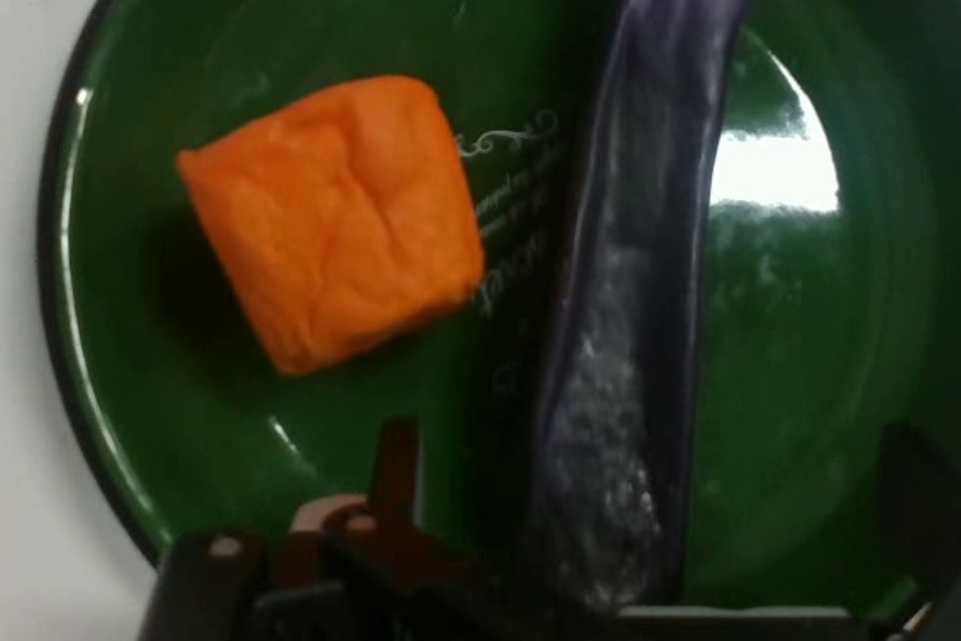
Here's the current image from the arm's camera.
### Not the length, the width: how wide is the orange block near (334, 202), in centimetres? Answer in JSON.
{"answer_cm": 4.9}

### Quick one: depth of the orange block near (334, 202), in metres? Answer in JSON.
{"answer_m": 0.191}

